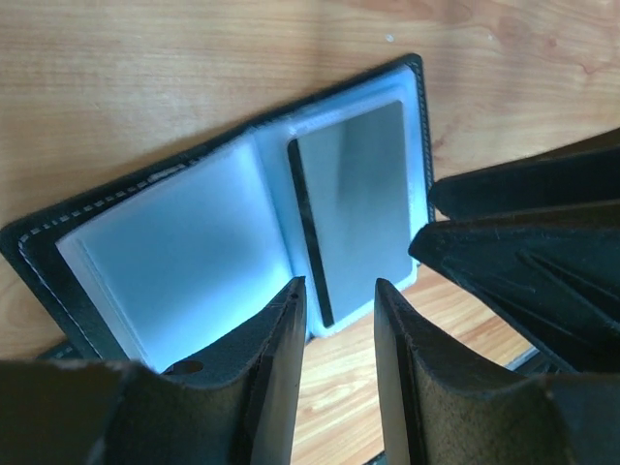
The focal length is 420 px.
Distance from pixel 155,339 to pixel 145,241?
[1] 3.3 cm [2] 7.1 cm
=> 1
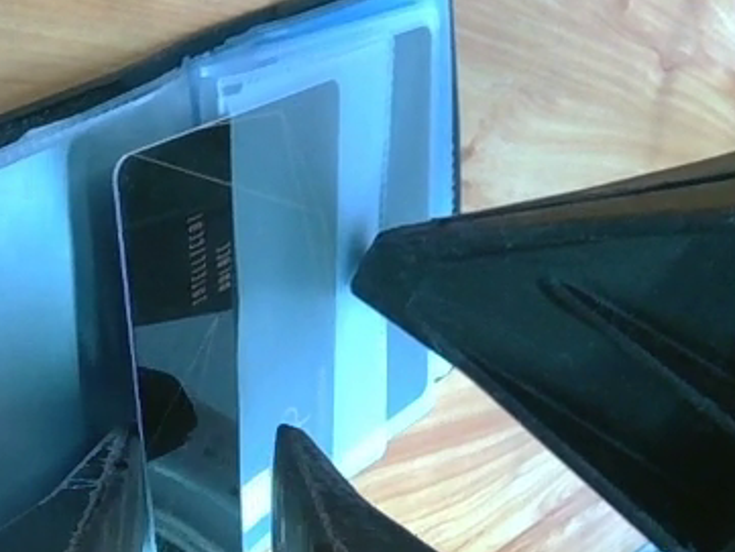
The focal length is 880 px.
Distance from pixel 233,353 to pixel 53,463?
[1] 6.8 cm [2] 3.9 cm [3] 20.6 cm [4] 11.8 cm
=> 2
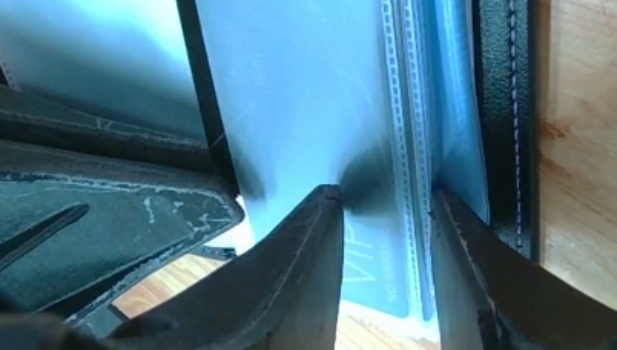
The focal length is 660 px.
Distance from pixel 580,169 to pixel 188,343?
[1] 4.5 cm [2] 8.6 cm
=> 2
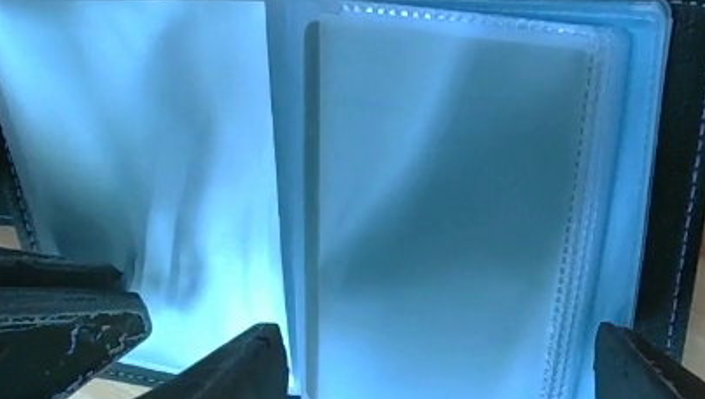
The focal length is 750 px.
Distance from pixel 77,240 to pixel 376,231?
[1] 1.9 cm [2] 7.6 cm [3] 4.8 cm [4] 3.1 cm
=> 2
